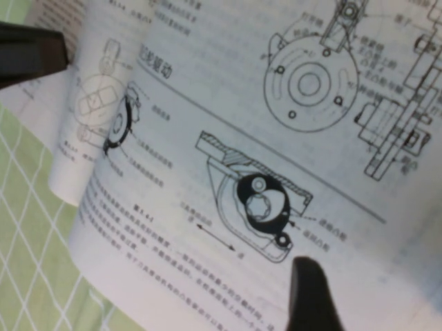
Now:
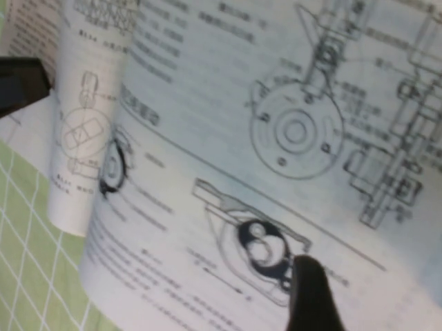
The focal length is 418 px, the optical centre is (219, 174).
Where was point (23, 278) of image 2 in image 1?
[10, 260]
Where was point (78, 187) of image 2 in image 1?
[84, 155]
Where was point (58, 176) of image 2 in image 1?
[65, 142]
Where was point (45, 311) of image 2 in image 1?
[28, 295]
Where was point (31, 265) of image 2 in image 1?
[21, 246]
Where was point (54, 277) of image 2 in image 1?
[43, 258]
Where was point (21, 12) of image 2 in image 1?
out of view
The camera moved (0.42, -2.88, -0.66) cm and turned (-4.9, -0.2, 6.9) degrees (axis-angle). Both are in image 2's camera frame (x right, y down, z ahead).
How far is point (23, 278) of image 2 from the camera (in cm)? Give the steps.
Match in image 1: (10, 260)
Lens distortion: small
With the camera's turn undone = (10, 260) rotated by (4.9, 0.2, -6.9) degrees = (25, 247)
Disparity in y = 247 - 278 = -31 px
Pixels from centre = 247 - 174 = 73 px
Depth = (focal length * move down - pixels from centre * move ahead) / disparity = (418 * (-2.88) - 73 * (-0.66)) / (-31) = (-1203.84 - (-48.18)) / (-31) = -1155.66 / (-31) = 37.3 cm
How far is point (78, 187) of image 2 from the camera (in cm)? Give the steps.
Match in image 1: (84, 155)
Lens distortion: small
With the camera's turn undone = (84, 155) rotated by (4.9, 0.2, -6.9) degrees = (81, 135)
Disparity in y = 135 - 187 = -52 px
Pixels from centre = 135 - 174 = -39 px
Depth = (focal length * move down - pixels from centre * move ahead) / disparity = (418 * (-2.88) - (-39) * (-0.66)) / (-52) = (-1203.84 - 25.74) / (-52) = -1229.58 / (-52) = 23.6 cm
